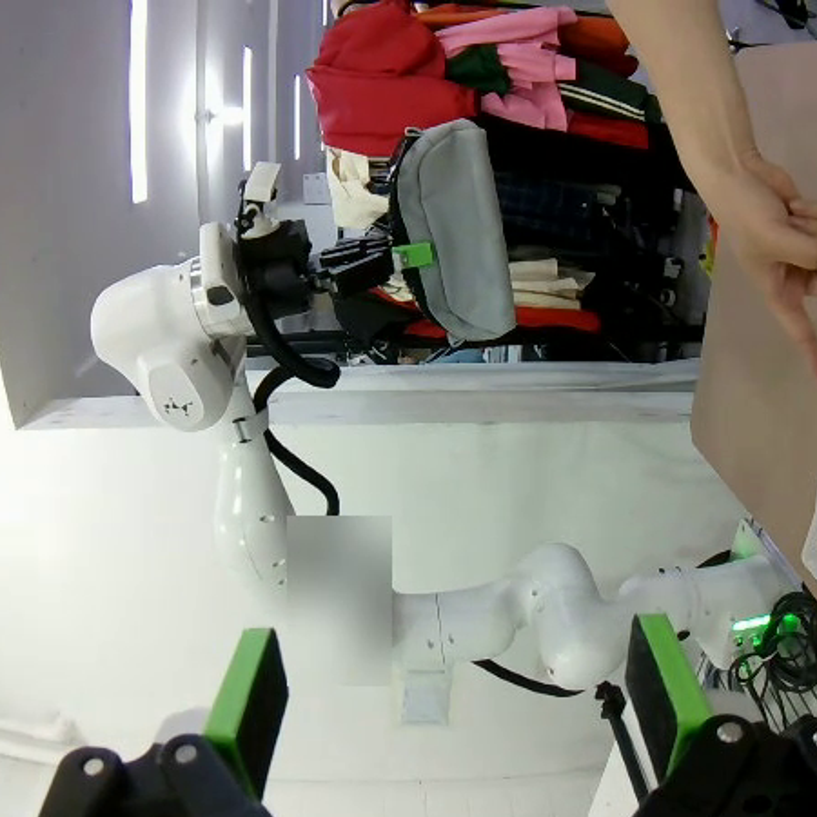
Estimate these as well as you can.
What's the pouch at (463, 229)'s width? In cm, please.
8.7 centimetres
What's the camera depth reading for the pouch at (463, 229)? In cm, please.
59.0 centimetres
